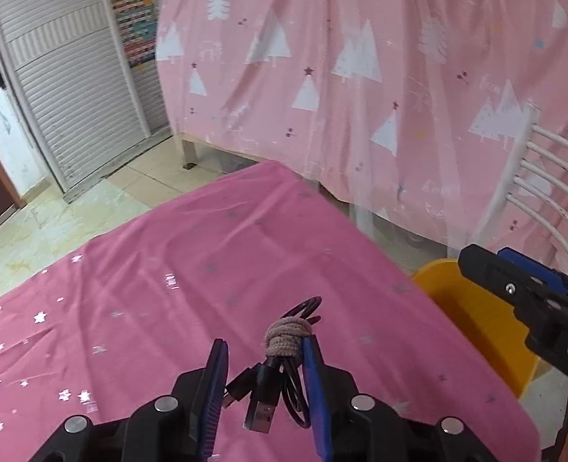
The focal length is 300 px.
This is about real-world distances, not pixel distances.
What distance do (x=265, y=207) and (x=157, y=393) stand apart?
0.615 feet

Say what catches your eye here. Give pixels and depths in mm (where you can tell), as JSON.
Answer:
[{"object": "coiled black USB cable", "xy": [283, 381]}, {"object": "pink star-print tablecloth", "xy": [164, 307], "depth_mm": 213}, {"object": "chair", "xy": [555, 194]}, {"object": "pink tree-print sheet", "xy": [359, 62], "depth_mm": 880}, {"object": "brown hair band", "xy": [285, 334]}, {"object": "bin", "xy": [477, 317], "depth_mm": 381}]

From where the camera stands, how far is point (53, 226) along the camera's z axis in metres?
1.54

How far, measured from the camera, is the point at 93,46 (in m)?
1.36

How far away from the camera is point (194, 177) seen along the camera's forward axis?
1711 millimetres

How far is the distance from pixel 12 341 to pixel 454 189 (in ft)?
3.60

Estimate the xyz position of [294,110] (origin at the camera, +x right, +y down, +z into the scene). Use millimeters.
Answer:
(45, -475, 1117)

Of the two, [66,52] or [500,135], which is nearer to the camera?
[500,135]

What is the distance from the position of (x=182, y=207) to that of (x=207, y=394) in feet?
0.80

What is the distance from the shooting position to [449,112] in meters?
0.81

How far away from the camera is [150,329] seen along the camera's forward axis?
7.86 inches

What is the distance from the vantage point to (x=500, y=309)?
340 millimetres

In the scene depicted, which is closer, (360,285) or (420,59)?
(360,285)

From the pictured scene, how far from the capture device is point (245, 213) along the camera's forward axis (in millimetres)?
284

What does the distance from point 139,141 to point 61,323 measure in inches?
84.48

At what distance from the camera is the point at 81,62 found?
1.36m

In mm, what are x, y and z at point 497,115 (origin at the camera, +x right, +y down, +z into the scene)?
(698, -407, 753)

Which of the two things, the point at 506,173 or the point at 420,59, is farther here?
the point at 420,59
